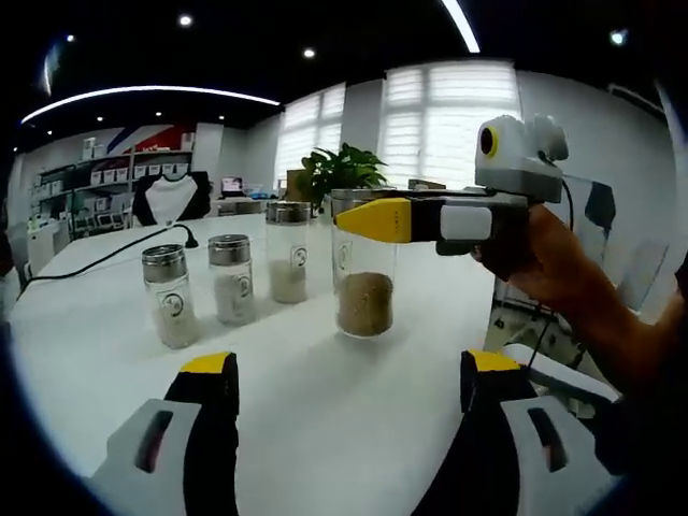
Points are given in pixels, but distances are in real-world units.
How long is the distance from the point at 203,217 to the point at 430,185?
1.581m

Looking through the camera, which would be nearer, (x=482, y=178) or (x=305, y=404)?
(x=305, y=404)

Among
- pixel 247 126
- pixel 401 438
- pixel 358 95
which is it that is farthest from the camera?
pixel 247 126

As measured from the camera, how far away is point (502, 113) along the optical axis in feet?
5.075

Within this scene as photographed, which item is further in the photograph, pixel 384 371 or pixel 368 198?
pixel 384 371

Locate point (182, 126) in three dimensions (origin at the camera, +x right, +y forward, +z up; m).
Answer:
(-3.589, 3.194, 2.756)

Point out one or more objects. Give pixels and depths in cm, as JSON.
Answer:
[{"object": "white desk", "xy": [323, 398], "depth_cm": 13.6}]

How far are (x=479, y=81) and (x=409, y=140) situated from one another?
1.153 m

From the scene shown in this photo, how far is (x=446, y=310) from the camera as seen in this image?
10.94 inches

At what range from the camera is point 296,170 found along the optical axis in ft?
3.591

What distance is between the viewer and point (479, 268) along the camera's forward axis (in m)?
0.489

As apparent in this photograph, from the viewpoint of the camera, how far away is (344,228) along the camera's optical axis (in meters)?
0.144

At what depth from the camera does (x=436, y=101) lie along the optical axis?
196.0cm

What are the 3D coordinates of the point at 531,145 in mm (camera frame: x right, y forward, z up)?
(130, 109, 79)

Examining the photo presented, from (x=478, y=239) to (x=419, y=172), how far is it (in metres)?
2.451

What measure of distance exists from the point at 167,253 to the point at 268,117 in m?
5.084

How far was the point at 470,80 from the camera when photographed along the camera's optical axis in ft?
5.364

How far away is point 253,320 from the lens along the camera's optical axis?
0.724 feet
